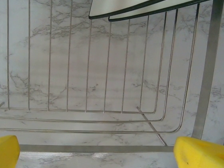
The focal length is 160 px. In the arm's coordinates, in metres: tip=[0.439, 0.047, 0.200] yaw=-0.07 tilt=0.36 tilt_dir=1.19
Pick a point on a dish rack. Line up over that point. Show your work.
Dish rack: at (67, 66)
Where the gripper would land: (84, 94)
Gap right in the picture: about -0.030 m
Gap up in the picture: about 0.049 m
Picture right, in the arm's axes = (cos(yaw), sin(yaw)) = (cos(-0.07), sin(-0.07)) = (0.998, -0.070)
Picture up, in the arm's axes = (-sin(yaw), cos(yaw)) = (0.070, 0.998)
Move = gap right * picture right + gap up * picture up = -0.030 * (0.998, -0.070) + 0.049 * (0.070, 0.998) = (-0.027, 0.051) m
Target = tip + move = (0.439, 0.047) + (-0.027, 0.051) = (0.412, 0.098) m
Distance to move = sqrt((-0.027)^2 + 0.051^2) = 0.058 m
Lined up before the move (within 0.02 m)? 0.058 >= 0.02, so no
